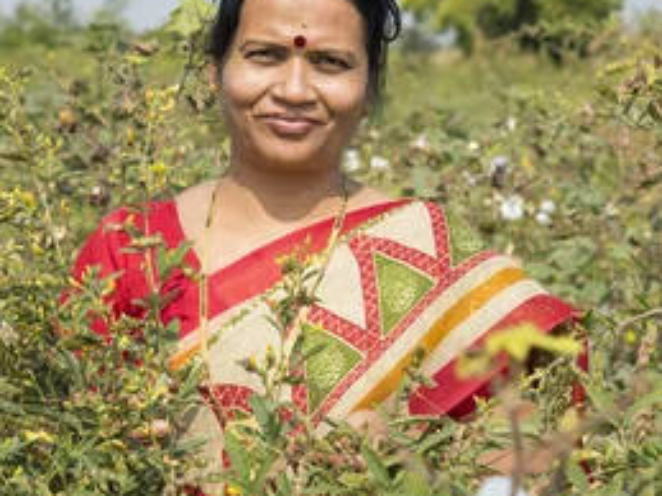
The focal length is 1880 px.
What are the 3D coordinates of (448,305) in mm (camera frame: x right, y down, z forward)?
(150, 74, 2408)

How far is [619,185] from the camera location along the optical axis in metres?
4.46

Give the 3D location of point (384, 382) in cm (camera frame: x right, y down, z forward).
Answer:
(7, 17, 231)

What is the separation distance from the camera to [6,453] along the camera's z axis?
5.73 ft

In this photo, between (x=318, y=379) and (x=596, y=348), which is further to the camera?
(x=318, y=379)

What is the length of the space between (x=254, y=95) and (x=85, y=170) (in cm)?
40

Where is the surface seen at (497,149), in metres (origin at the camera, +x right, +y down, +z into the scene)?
(0.42, -0.25, 4.75)

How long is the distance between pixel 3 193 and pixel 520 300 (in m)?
0.68

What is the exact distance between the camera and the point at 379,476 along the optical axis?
158cm

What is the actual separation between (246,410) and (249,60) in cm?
61

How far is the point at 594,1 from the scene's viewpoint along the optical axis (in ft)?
159

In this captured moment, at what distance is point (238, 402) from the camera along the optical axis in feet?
7.28

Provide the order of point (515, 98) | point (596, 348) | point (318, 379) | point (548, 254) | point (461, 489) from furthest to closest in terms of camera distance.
point (515, 98) → point (548, 254) → point (318, 379) → point (596, 348) → point (461, 489)

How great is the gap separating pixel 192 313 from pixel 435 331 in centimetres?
31

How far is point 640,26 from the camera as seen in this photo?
6.77 meters

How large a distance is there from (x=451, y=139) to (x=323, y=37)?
2399 millimetres

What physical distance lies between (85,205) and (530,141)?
68.4 inches

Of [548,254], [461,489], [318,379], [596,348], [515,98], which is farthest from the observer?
[515,98]

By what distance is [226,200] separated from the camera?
252 cm

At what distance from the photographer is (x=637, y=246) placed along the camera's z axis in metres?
3.96

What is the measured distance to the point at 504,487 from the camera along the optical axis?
93cm

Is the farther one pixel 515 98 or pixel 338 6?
pixel 515 98
